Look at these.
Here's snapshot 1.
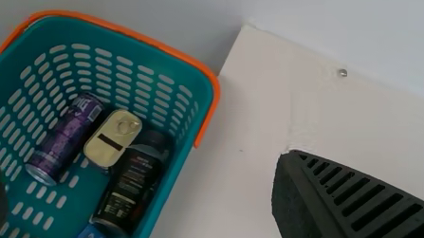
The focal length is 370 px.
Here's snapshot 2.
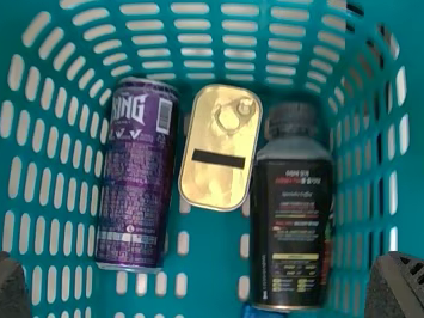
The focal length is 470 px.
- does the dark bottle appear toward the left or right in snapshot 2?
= right
